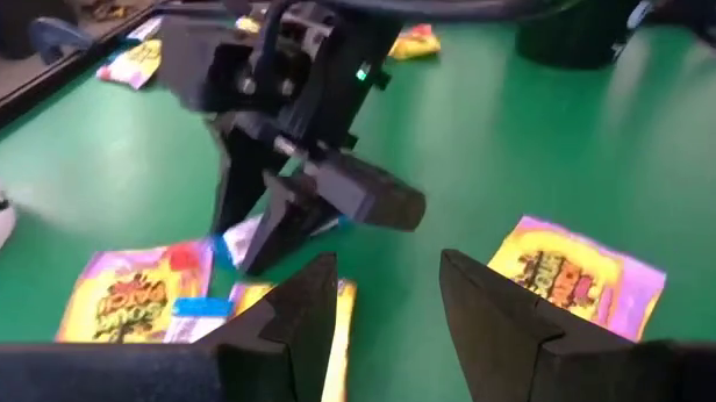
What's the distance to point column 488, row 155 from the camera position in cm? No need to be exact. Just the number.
30
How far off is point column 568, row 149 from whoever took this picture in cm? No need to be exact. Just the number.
29
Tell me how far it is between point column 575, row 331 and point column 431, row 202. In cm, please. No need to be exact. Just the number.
20
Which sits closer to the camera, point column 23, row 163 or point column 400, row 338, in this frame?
point column 400, row 338
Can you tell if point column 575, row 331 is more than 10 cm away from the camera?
No.
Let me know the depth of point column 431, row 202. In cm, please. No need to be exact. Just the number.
26
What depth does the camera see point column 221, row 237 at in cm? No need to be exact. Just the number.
24
